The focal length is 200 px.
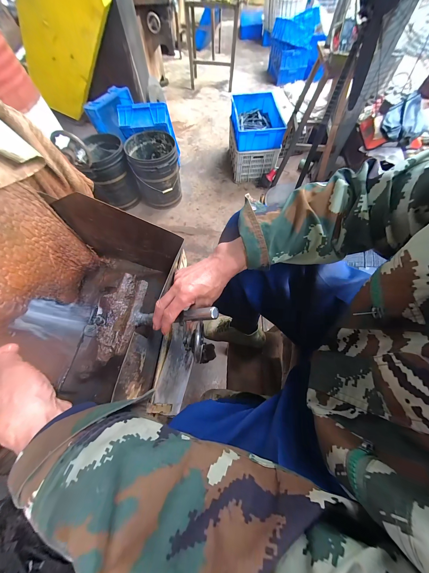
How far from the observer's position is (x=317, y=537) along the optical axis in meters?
0.14

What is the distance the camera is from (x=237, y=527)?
0.14 meters

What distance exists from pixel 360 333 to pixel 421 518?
0.18 meters

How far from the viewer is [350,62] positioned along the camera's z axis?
0.89 metres

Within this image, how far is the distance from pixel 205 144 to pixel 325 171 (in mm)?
1297

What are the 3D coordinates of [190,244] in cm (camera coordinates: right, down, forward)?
(-18.3, -32.3, 154.8)

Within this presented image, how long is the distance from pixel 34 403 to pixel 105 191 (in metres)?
1.70

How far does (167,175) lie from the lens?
145.9 cm

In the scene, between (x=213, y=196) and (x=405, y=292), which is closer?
(x=405, y=292)

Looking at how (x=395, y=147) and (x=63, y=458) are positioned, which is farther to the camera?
(x=395, y=147)

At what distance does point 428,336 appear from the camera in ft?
0.64

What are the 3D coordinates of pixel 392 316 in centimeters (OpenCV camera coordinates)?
(19.5, 3.2, 21.8)

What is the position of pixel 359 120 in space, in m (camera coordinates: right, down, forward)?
(1.025, -1.174, 1.407)

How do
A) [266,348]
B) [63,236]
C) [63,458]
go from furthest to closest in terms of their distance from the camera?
[266,348], [63,236], [63,458]

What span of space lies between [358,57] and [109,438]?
1545 millimetres

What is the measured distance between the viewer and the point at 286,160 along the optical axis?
1732mm

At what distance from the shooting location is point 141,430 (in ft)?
0.63

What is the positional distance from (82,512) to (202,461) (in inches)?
3.72

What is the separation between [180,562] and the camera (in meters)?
0.13

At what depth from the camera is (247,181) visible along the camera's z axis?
1836 millimetres

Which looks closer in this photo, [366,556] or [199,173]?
[366,556]

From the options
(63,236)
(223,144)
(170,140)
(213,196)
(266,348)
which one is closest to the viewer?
(63,236)

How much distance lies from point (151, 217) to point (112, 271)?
4.181ft
